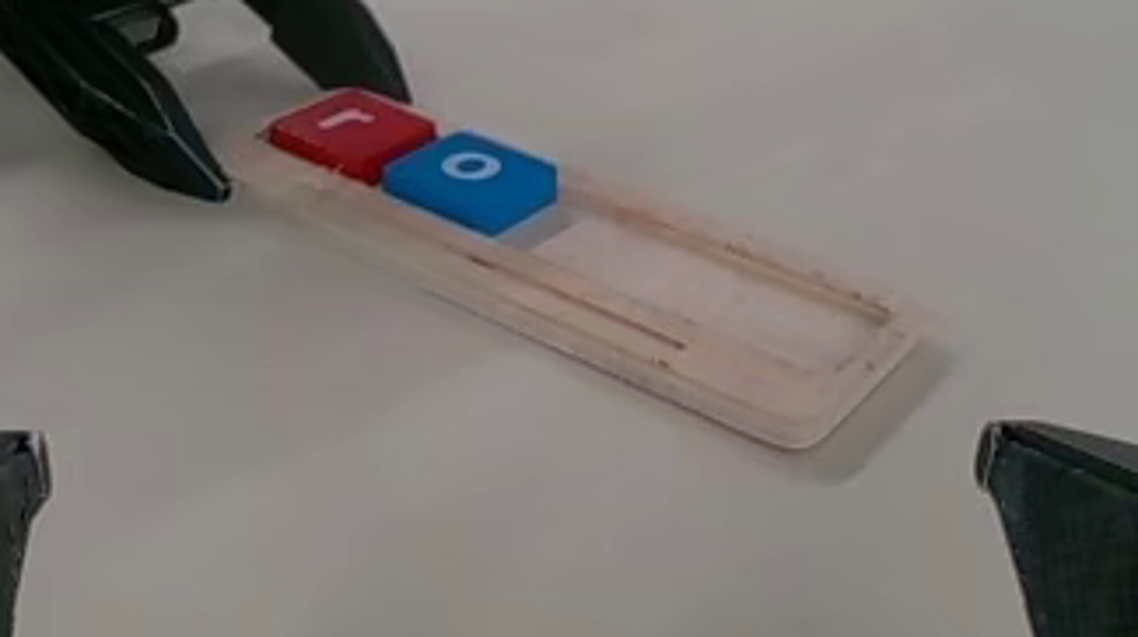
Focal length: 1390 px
Measured from the camera's view, what's the offset of the small blue square tile at (x=467, y=180) from the wooden tray at (x=733, y=330) in left/right, up/down and forward/back? Answer: left by 6 cm, up by 4 cm, forward by 4 cm
Compared with 5.1 cm, is the small blue square tile at (x=467, y=180) wider? Answer: no
